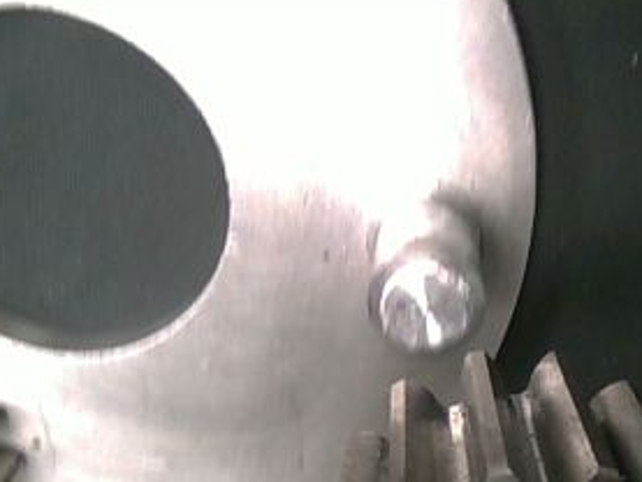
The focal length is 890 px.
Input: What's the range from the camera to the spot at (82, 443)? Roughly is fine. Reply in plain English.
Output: Somewhere near 15 cm.
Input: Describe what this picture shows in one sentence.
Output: A shiny silver plate with a big round opening and a short upright metal peg lies on a dark surface, with ridged, tooth-like metal pieces at the lower right.
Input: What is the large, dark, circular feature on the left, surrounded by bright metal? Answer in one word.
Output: Hole
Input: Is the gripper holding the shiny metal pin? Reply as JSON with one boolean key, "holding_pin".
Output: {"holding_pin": false}
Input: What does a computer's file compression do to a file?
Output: Reduces its storage size
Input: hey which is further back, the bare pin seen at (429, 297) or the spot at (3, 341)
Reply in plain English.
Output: The more distant is the spot at (3, 341).
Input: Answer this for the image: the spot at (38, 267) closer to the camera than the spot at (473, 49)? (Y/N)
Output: N.
